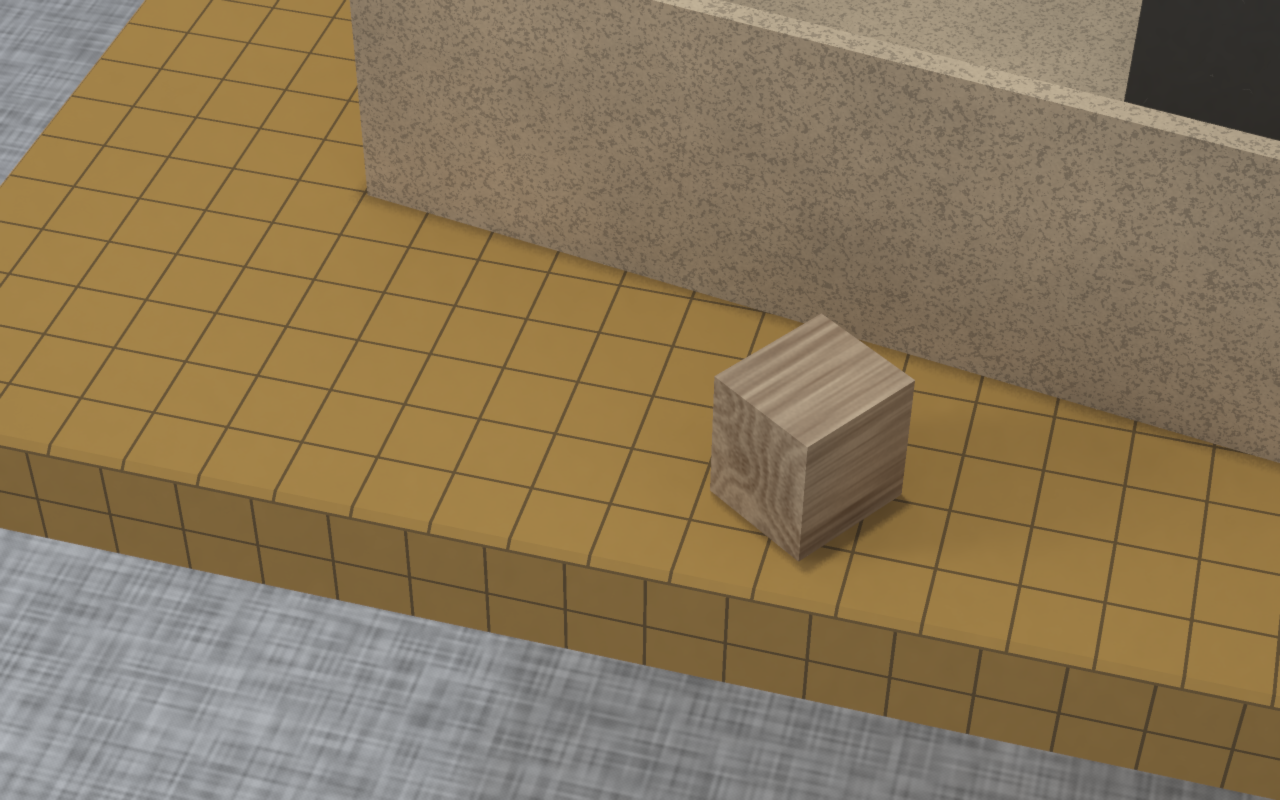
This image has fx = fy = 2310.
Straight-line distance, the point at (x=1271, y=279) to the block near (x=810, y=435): 9.8 cm.
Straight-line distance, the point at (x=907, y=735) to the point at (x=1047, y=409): 104.3 cm.
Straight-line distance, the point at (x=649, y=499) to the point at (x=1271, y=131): 19.1 cm.
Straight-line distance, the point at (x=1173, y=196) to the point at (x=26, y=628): 125.4 cm.
